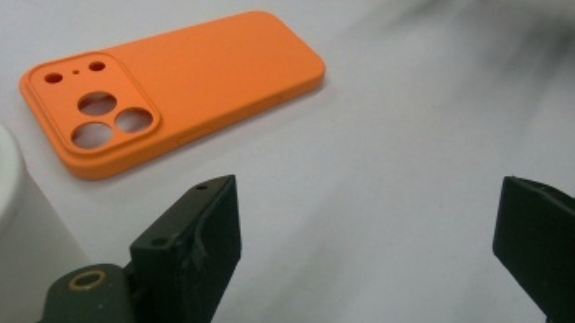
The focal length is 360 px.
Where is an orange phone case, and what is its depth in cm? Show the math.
Position in the image: (167, 83)
Edges: (44, 131), (305, 44)
Span in pixels = √((305 - 44)² + (131 - 44)²) = 275 px
Actual span ≈ 15.2 cm
Distance = focal length · actual span / span in pixels = 360 · 15.2 / 275 = 19.9 cm
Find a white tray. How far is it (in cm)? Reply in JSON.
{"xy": [2, 218], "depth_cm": 6.0}
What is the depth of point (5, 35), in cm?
20.5
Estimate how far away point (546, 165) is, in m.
0.234
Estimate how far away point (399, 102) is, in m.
0.240
